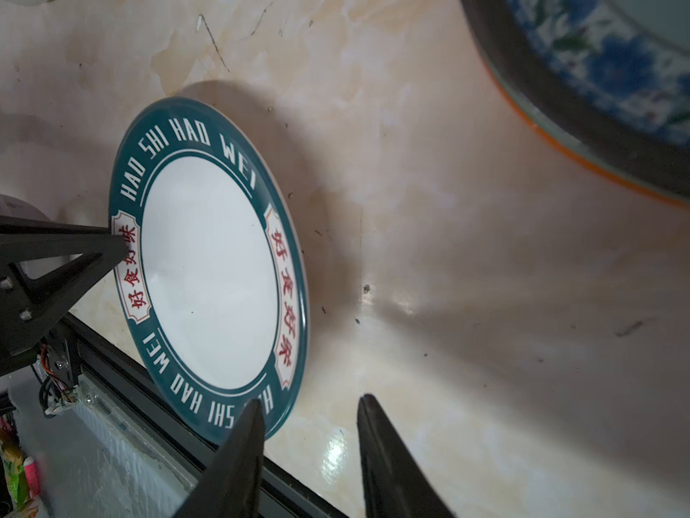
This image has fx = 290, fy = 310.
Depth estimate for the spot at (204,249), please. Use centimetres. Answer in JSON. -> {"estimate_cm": 16.1}
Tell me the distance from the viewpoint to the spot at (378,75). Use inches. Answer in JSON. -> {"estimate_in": 4.3}
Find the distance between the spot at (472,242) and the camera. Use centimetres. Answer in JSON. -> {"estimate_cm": 10.8}
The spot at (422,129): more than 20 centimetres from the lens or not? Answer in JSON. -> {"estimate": false}
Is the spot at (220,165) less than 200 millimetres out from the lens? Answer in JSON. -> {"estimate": true}
